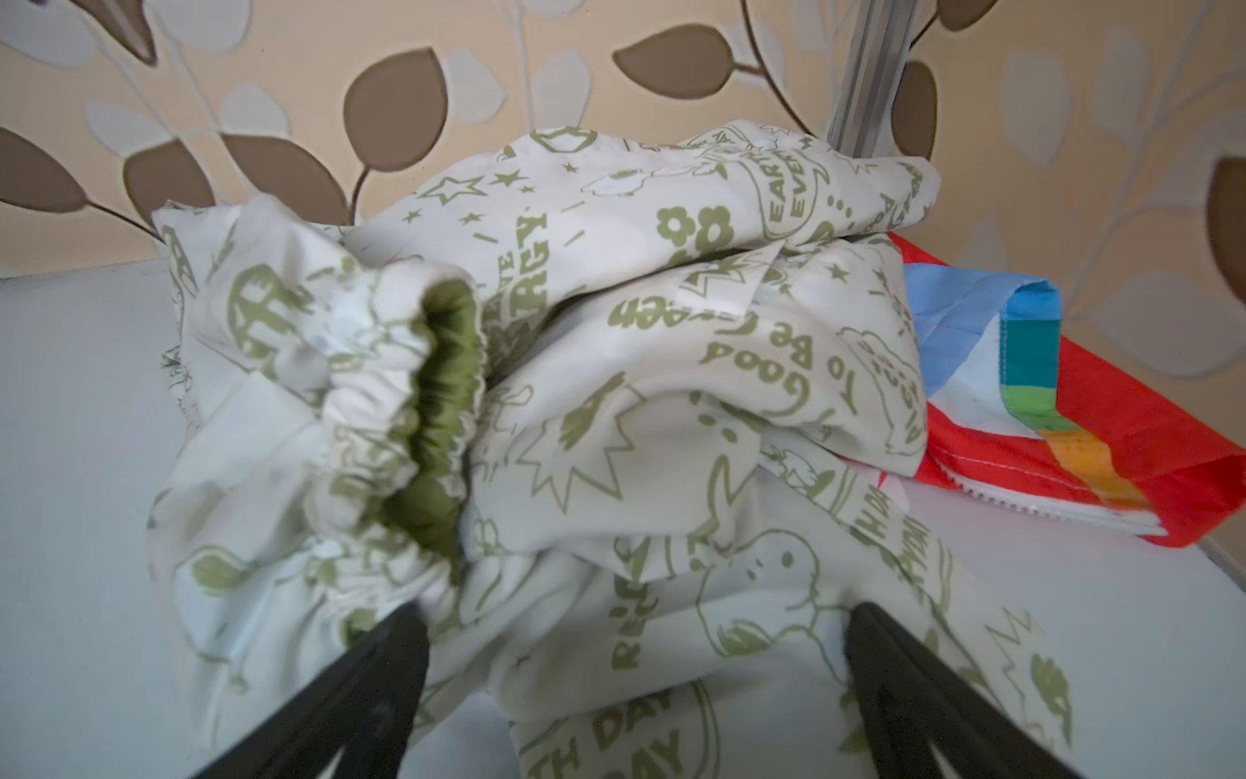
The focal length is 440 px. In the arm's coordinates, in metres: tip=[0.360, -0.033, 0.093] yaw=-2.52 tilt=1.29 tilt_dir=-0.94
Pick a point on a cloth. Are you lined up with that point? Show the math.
Cloth: pixel (772, 361)
Spot straight below the gripper: (639, 720)
Error right in the picture: about 0.036 m
Error up in the picture: about 0.045 m
Picture right, in the arm's axes = (cos(yaw), sin(yaw)) = (cos(-2.52), sin(-2.52)) = (-0.813, -0.582)
Picture up, in the arm's axes = (-sin(yaw), cos(yaw)) = (0.582, -0.813)
Move = error right * picture right + error up * picture up = 0.036 * (-0.813, -0.582) + 0.045 * (0.582, -0.813) = (-0.003, -0.058) m
Target = tip + move = (0.360, -0.033) + (-0.003, -0.058) = (0.357, -0.091) m
Length of the move = sqrt((-0.003)^2 + (-0.058)^2) = 0.058 m
Lined up (within 0.02 m)? 0.058 >= 0.02, so no
